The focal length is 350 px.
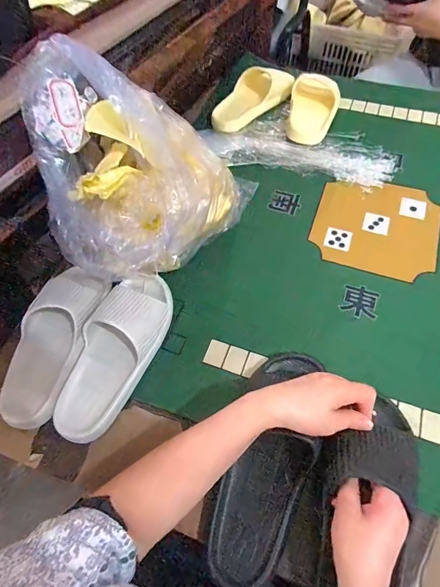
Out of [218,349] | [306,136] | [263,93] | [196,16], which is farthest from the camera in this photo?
[263,93]

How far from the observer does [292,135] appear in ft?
2.43

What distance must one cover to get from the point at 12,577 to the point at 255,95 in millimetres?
921

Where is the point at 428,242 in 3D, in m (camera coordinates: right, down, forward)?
(0.367, -0.089, 0.602)

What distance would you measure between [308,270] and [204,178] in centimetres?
24.0

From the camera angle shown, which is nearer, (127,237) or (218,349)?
(127,237)

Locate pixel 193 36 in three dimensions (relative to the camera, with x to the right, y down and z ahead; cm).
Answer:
(-4.8, -46.7, 64.4)

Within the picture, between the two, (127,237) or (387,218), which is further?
(387,218)

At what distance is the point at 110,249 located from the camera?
45.7cm

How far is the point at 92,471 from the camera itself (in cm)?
45.0

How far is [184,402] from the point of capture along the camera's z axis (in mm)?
496

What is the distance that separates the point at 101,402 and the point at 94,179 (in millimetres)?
304

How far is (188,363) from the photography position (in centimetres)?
52.1

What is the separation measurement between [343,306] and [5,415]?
512mm

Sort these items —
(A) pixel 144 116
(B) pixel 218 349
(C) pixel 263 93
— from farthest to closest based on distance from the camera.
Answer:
(C) pixel 263 93 > (B) pixel 218 349 > (A) pixel 144 116

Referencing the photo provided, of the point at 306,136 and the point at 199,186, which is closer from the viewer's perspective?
the point at 199,186

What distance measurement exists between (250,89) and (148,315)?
627 mm

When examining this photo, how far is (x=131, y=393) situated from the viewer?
0.49 m

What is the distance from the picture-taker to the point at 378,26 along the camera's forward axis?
133.0 centimetres

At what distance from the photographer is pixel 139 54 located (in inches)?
22.14

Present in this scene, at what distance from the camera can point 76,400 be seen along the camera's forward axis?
18.71 inches

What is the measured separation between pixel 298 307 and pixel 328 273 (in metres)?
0.09

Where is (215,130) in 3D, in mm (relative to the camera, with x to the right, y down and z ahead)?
(-9, -357, 772)
